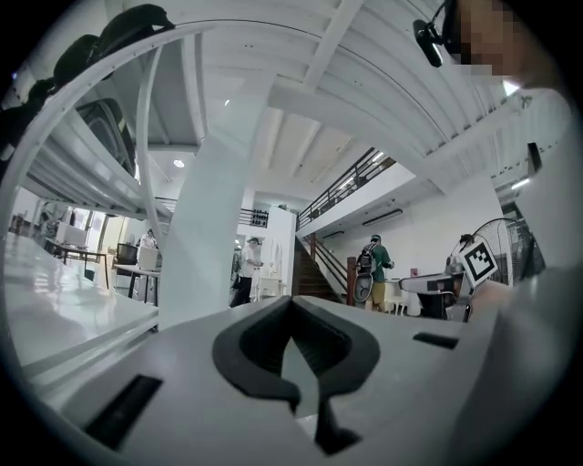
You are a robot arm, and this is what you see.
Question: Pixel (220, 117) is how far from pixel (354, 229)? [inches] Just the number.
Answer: 183.3

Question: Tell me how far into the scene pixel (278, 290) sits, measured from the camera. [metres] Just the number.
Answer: 2.603

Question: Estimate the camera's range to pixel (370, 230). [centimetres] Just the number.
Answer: 378.8

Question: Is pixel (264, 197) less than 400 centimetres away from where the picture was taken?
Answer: No.

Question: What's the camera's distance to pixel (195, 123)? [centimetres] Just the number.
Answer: 46.0

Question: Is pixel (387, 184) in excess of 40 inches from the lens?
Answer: Yes.

